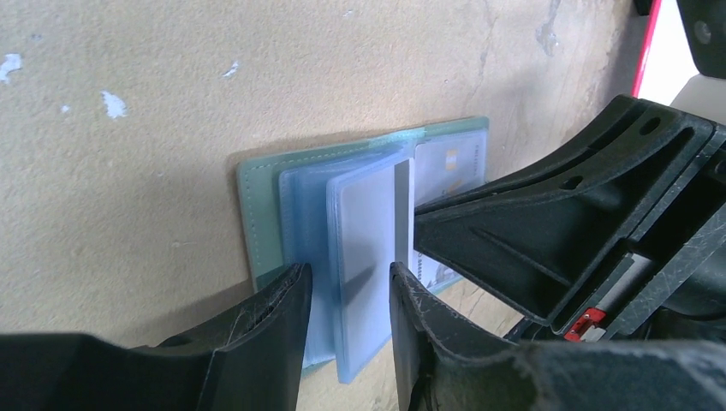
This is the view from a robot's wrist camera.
1. From this vantage point, how far off is pixel 299,147? I need it in cm.
14.6 centimetres.
2. From this vantage point, how far off is pixel 416,138? I need it in cm.
18.7 centimetres.
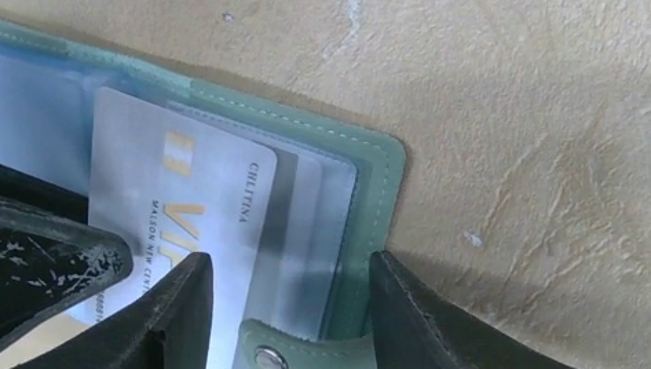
3. From this vantage point, how far off is pixel 292,142? I need it in cm.
14.8 centimetres.
4. From this vantage point, how far off is pixel 99,185? I need it in cm.
17.1 centimetres.
